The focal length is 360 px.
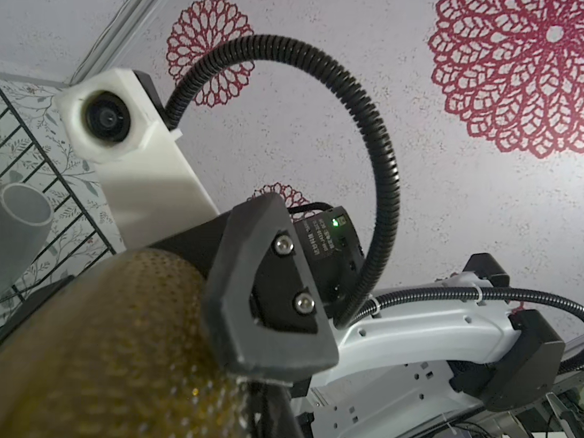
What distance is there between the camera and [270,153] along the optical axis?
0.756m

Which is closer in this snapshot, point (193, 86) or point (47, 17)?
point (193, 86)

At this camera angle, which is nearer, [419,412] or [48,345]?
[48,345]

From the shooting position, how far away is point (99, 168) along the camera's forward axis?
0.153m

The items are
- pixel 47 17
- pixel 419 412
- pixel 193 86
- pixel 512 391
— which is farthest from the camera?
pixel 47 17

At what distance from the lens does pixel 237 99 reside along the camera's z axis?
0.745m

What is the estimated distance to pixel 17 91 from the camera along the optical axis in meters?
0.595

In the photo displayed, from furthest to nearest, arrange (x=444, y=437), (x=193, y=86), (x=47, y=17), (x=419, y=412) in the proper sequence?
(x=444, y=437) > (x=47, y=17) > (x=419, y=412) > (x=193, y=86)

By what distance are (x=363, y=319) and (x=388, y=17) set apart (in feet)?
1.862

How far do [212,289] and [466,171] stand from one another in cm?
70.3

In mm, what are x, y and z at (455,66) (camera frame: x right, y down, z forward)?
(287, -256, 659)

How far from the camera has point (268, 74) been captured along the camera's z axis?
0.722 metres

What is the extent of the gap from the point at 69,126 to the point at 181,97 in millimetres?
54

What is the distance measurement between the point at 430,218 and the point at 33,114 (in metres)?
0.761

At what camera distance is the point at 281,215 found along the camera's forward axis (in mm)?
139

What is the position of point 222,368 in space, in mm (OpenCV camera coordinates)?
(-15, 30, 77)

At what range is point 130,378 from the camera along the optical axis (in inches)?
2.52

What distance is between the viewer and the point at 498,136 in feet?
2.201

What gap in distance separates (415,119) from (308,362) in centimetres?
65.4

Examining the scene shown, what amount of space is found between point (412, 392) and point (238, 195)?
0.507 metres

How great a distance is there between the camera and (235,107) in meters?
0.749

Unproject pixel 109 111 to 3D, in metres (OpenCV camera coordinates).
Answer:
(-0.080, -0.044, 0.147)

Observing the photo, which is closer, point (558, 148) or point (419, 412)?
point (419, 412)
